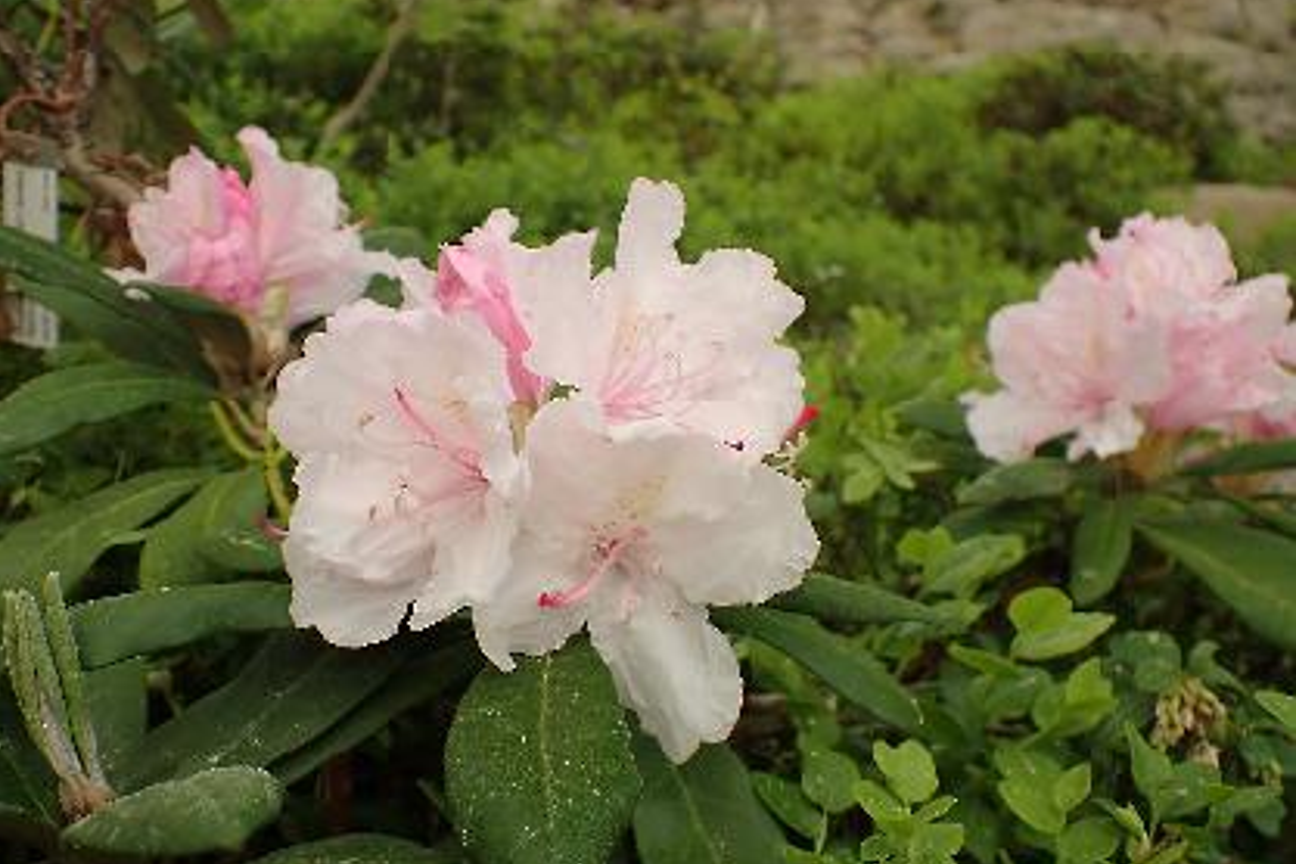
Q1. Looking at the flower cluster at pixel x=557, y=455, how wide is it? A rough figure will do.
A1. Approx. 126 mm.

Q2. What does the plant label tag measure lengthwise? A rough figure will do.
A2. Approx. 69 mm.

Q3. Measure the width of the plant label tag from the image. A rough figure will do.
A3. Approx. 20 mm.

Q4. Depth estimate for the flower cluster at pixel x=557, y=455, please. A rough figure will do.
A4. Approx. 581 mm.

